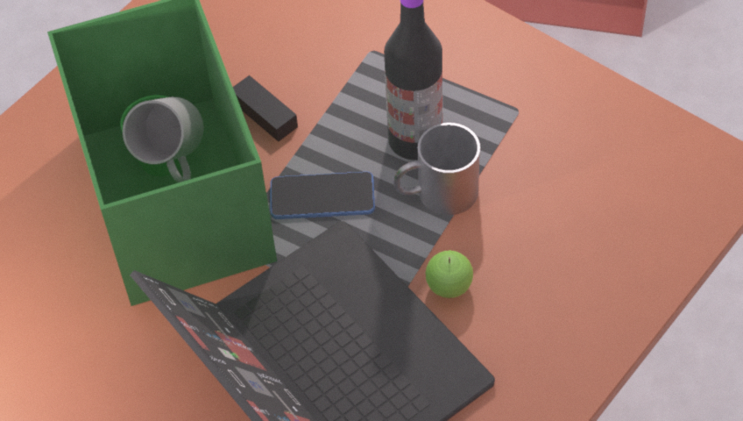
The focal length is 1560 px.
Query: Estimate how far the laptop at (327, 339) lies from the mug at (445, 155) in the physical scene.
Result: Approximately 1.0 feet.
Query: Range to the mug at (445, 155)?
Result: Close to 6.9 feet.
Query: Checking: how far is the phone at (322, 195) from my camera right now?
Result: 6.9 feet, roughly.
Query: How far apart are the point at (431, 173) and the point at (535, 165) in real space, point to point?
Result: It comes to 0.6 feet.
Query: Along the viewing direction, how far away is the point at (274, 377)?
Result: Around 6.3 feet.
